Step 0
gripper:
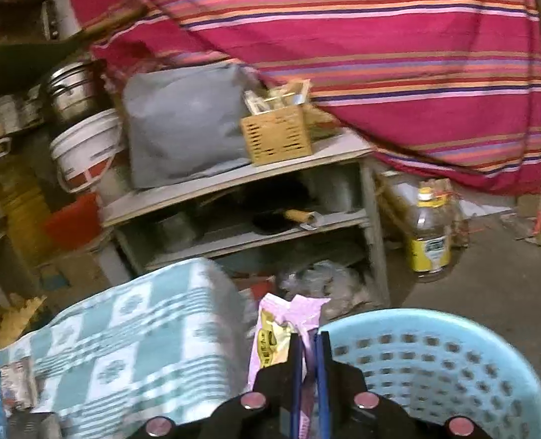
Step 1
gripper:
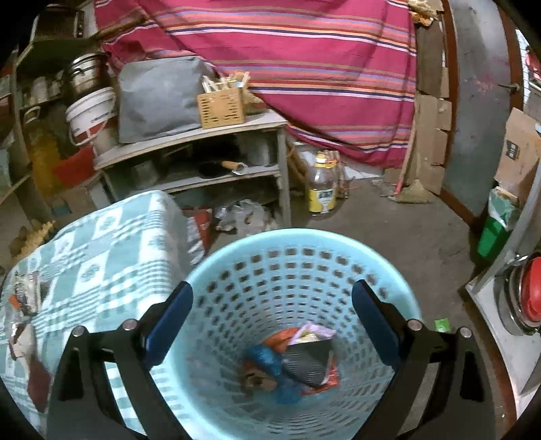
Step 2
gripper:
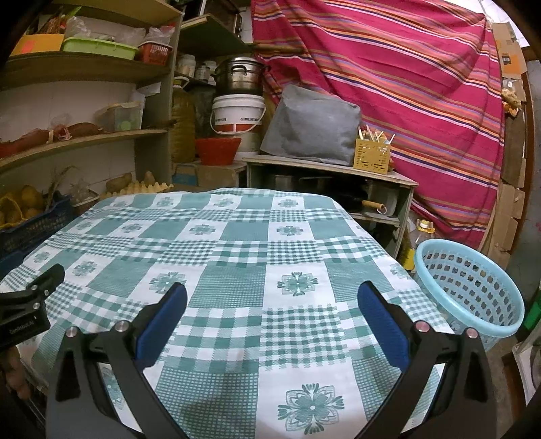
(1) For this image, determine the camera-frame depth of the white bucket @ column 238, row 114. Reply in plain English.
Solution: It's 98.0 centimeters away.
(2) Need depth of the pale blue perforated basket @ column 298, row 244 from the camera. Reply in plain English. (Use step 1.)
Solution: Maybe 26.7 centimeters.
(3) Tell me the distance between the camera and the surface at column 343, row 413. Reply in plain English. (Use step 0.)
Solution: Roughly 6.9 centimeters.
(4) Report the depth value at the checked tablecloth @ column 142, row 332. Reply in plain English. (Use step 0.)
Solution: I'd say 39.0 centimeters.
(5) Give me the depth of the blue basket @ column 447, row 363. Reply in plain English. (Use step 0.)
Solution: It's roughly 24.1 centimeters from the lens.
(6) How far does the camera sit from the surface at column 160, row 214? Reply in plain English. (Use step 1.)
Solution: Roughly 37.0 centimeters from the viewpoint.
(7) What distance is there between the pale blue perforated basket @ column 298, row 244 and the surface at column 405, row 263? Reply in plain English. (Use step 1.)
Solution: Looks like 80.0 centimeters.
